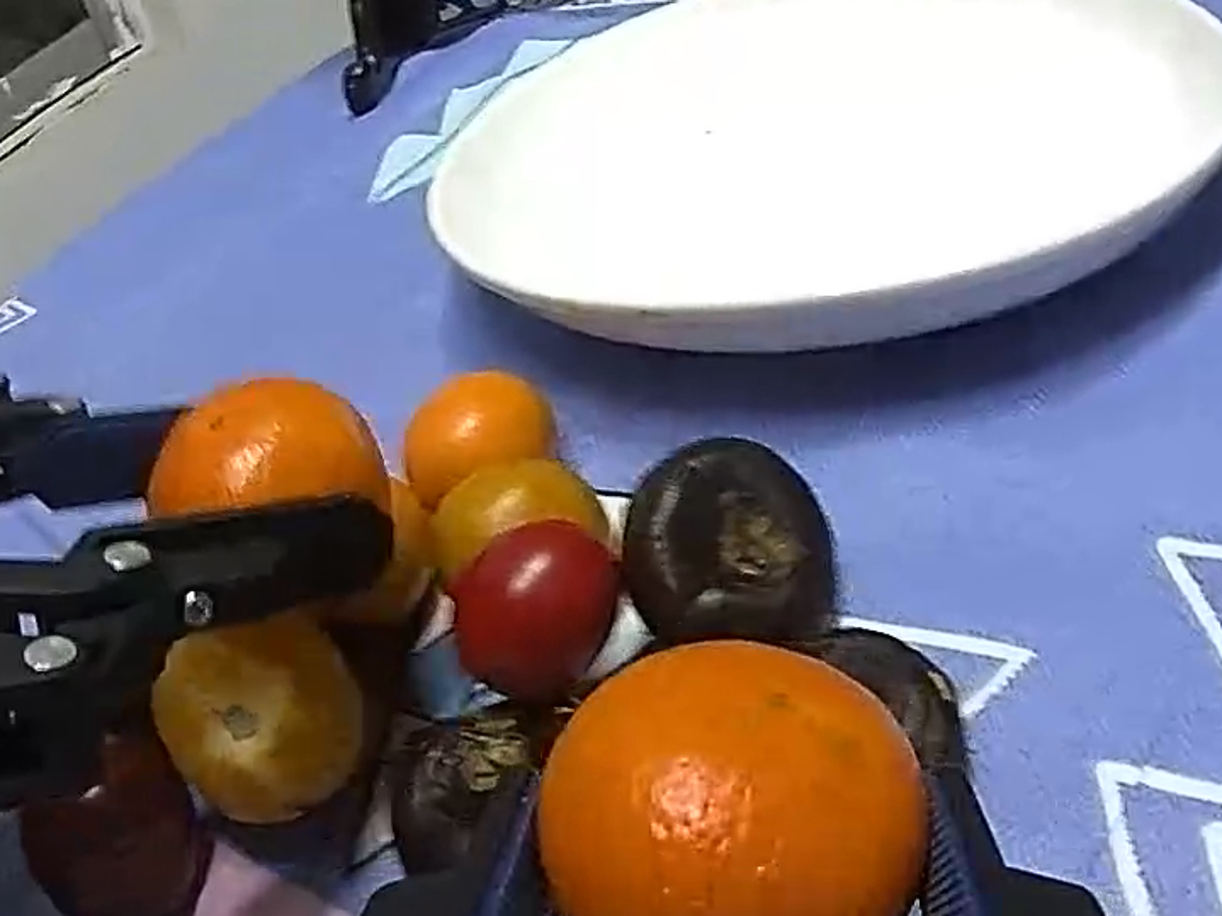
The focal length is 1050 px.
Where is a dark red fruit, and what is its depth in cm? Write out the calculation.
Position in the image: (537, 602)
Endpoints: (481, 678), (587, 533)
Size in the image = √((587 − 481)² + (678 − 533)²) = 180 px
Actual size ≈ 3.0 cm
Depth = focal length × actual size / size in the image = 1050 × 3.0 / 180 = 17.5 cm
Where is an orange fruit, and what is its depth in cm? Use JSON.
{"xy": [735, 809], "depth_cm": 9.9}
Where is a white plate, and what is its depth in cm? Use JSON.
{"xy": [905, 141], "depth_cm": 31.9}
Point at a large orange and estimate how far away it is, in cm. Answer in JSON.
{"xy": [264, 441], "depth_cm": 16.3}
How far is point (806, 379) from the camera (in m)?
0.252
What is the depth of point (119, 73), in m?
1.154
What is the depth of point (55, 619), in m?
0.117
